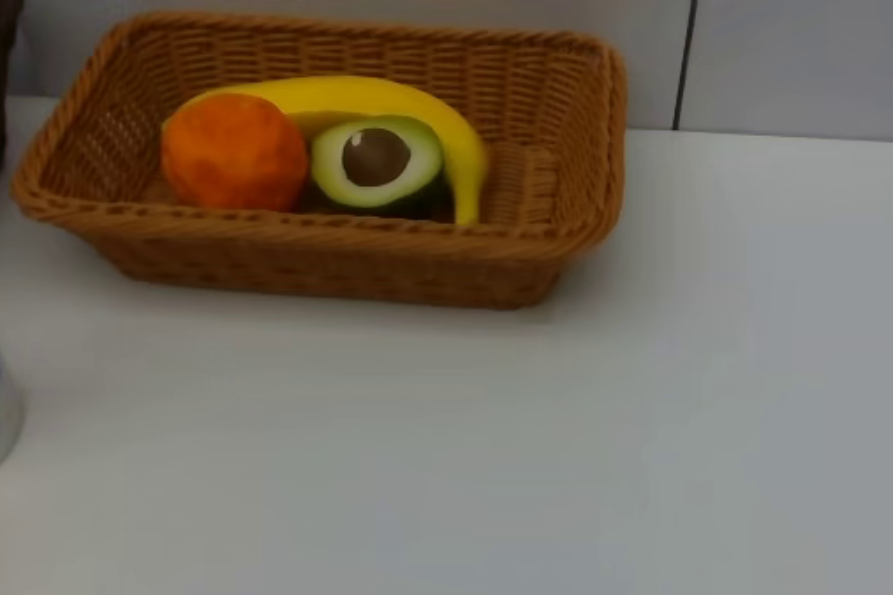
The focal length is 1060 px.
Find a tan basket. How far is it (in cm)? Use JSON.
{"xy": [541, 95], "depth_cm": 63.4}
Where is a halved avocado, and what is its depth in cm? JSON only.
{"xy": [376, 166], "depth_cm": 55.6}
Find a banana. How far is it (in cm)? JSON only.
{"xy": [317, 104], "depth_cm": 60.1}
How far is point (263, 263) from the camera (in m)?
0.53
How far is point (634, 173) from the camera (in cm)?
65.0
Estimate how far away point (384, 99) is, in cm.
60.4
